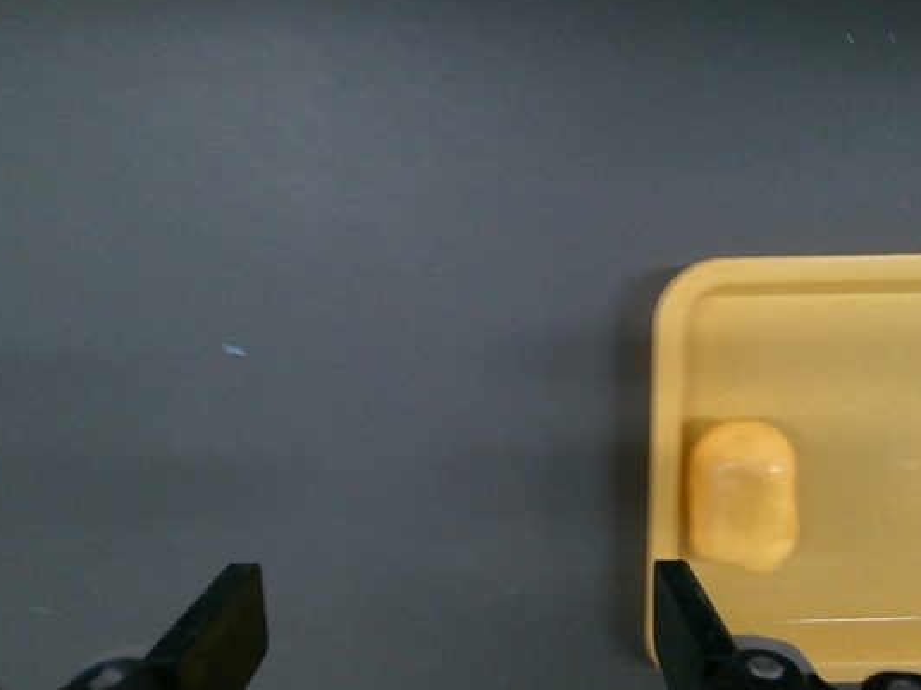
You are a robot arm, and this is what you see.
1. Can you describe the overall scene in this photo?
A yellow tray with rounded corners sits on a plain dark grey surface, partly cut off by the right edge of the view. A smooth, rounded yellow-orange object lies inside it. Two black gripper fingers reach in from the bottom of the image.
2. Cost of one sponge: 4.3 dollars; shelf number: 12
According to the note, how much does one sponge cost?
4.3 dollars
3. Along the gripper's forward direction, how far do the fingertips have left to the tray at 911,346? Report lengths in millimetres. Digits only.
227
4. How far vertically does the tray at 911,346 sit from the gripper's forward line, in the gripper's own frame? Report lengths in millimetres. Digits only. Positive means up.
46
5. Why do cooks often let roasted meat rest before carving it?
Resting helps the meat keep more of its juices when it is cut.
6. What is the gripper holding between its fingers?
Nothing; it is open and empty.
